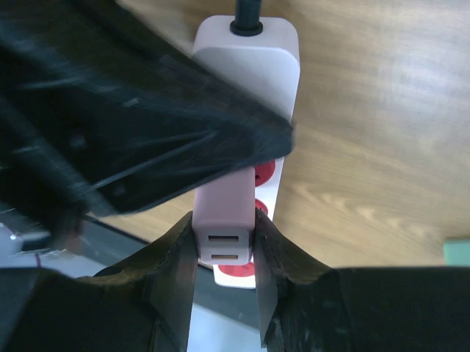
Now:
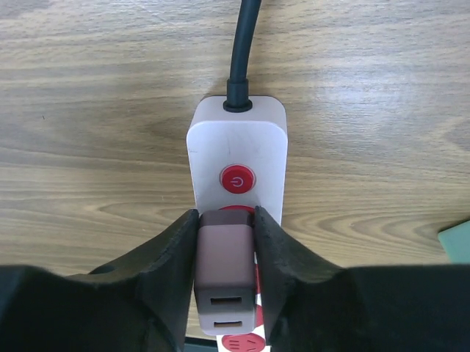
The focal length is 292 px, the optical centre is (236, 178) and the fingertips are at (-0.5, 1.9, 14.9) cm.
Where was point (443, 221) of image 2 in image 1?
[454, 230]
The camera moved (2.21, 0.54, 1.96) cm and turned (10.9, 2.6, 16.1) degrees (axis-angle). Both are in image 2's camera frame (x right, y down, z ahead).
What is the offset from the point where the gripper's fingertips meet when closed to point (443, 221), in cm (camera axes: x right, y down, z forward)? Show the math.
Same point in image 1: (454, 230)
Lens distortion: too large to triangulate
Estimated depth: about 17.7 cm
Right of the camera: about 12.8 cm
Down from the camera: about 2.6 cm
From the fingertips = (right, down, depth) - fingertips = (12.8, 2.6, 17.7) - (-0.5, 1.9, 14.9) = (13.3, 0.7, 2.8) cm
Between the fingers? no
